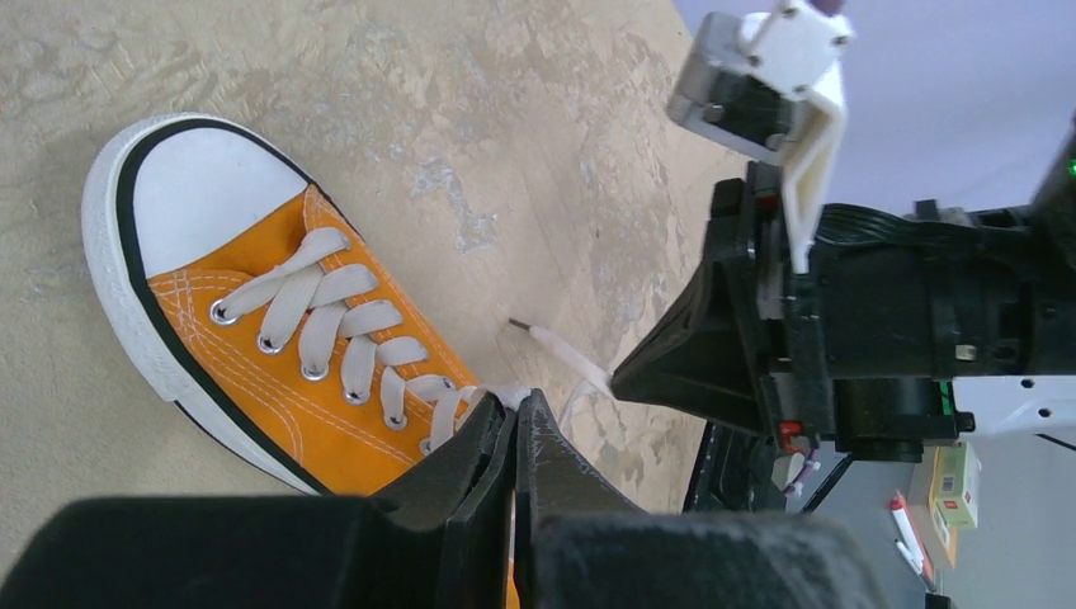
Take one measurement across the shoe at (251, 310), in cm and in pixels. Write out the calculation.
True size ≈ 8.5 cm
Edge pixels: (155, 388), (354, 229)
Size in the image = √((354 - 155)² + (388 - 229)²) = 255 px
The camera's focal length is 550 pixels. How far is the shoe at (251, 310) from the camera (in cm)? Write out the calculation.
Distance = focal length · true size / size in the image = 550 · 8.5 / 255 = 18.3 cm
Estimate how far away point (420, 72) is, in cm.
29.4
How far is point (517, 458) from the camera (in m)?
0.10
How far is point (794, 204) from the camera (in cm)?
16.2
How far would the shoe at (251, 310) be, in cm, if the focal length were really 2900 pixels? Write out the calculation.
Distance = focal length · true size / size in the image = 2900 · 8.5 / 255 = 96.7 cm
